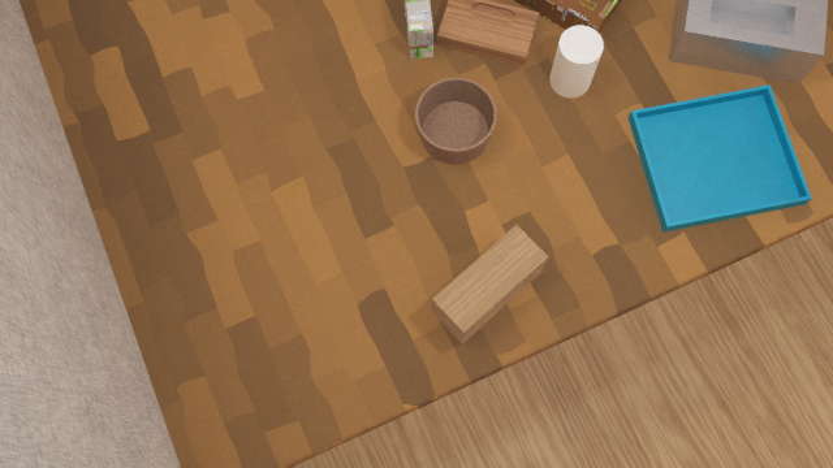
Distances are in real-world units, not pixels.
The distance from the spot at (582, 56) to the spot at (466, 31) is 5 in.
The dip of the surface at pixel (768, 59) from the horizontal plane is 90°.
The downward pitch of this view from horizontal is 72°.
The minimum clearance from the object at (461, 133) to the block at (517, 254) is 4 in.
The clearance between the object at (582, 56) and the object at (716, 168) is 2 in.
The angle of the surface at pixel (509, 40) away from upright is 90°.
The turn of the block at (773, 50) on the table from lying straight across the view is 12°.
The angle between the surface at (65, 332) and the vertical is 0°.
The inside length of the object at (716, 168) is 5 in.
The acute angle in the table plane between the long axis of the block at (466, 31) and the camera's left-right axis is 17°.
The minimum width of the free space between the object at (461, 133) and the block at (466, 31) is 2 in.
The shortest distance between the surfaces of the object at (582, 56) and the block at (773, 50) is 3 in.
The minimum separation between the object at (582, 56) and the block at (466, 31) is 1 in.
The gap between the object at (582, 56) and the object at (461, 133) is 3 in.
